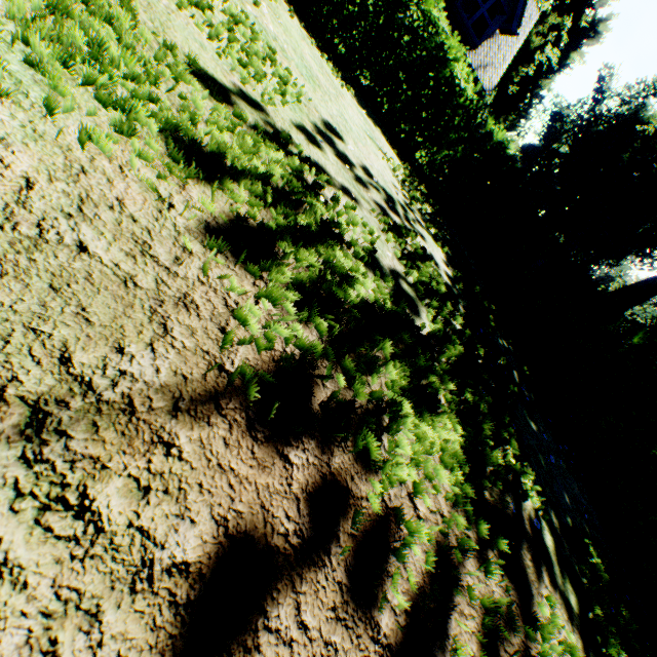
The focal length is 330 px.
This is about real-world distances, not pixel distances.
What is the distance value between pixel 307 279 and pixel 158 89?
60.2 inches

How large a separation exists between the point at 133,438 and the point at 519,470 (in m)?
3.45

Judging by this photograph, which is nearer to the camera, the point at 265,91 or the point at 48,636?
the point at 48,636

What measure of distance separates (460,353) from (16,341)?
3.62 m

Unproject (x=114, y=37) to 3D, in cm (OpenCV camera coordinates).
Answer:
(-128, -174, 196)

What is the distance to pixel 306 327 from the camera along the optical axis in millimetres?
1954

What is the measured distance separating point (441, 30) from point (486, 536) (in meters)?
10.3

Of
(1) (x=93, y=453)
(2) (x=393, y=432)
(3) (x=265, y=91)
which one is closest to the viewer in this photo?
(1) (x=93, y=453)

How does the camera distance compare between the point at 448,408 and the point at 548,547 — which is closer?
the point at 448,408

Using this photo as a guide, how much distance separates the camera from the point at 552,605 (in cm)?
243

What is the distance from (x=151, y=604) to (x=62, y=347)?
77cm

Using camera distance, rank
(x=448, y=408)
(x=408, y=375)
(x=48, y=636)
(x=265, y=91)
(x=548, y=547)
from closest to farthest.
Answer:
(x=48, y=636), (x=408, y=375), (x=448, y=408), (x=548, y=547), (x=265, y=91)

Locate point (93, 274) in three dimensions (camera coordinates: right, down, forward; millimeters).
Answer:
(-849, -195, 1189)

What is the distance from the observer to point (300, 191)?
2607 mm

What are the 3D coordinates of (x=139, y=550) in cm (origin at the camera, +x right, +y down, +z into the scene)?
(-53, 62, 91)

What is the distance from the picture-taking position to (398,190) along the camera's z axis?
19.7 feet

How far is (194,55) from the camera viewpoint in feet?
8.95

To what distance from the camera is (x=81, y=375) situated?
1.01m

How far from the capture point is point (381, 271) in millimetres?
3193

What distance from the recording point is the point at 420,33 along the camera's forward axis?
8188mm

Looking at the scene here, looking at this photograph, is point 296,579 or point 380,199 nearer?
point 296,579

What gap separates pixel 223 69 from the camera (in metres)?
3.03

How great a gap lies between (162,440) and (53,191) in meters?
1.01
